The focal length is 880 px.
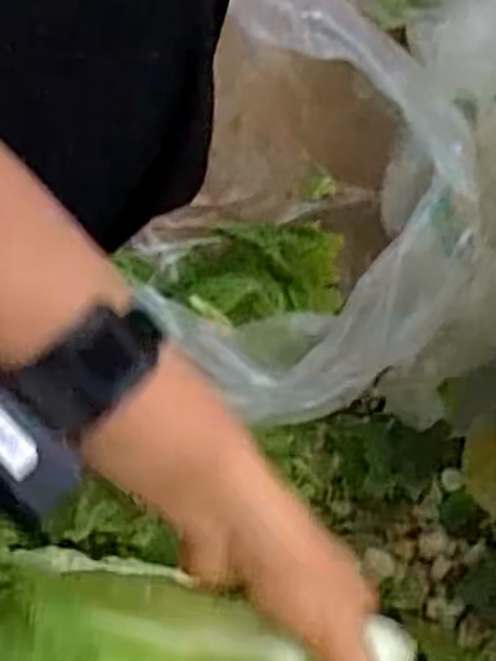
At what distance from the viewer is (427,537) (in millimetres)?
664

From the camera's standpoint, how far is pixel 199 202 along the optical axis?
0.74 metres

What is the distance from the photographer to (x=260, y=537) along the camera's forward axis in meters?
0.34

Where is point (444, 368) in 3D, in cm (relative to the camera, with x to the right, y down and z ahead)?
(13.5, 2.7, 62.5)

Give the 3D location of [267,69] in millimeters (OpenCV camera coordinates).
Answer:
(14, -212, 735)

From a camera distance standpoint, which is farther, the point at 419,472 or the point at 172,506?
the point at 419,472

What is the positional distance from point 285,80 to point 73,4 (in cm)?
37.5

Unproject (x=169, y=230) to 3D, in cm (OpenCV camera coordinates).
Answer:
(-6.6, -8.2, 72.4)

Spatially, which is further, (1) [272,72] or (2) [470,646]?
(1) [272,72]

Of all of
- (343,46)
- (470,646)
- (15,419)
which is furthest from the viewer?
(470,646)

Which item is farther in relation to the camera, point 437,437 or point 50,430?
point 437,437

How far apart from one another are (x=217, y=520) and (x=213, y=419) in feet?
0.13

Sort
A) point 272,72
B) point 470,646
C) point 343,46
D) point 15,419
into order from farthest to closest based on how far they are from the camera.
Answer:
point 272,72, point 470,646, point 343,46, point 15,419

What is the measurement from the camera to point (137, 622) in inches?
14.01

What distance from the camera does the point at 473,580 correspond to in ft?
2.16

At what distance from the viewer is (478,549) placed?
66.4 centimetres

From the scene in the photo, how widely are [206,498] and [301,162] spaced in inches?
17.93

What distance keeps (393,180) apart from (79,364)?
44.9cm

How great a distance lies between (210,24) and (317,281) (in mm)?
337

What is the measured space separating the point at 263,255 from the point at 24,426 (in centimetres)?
40.4

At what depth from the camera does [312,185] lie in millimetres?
736

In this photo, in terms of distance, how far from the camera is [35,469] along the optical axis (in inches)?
12.48

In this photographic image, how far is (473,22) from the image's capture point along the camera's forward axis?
67.6cm
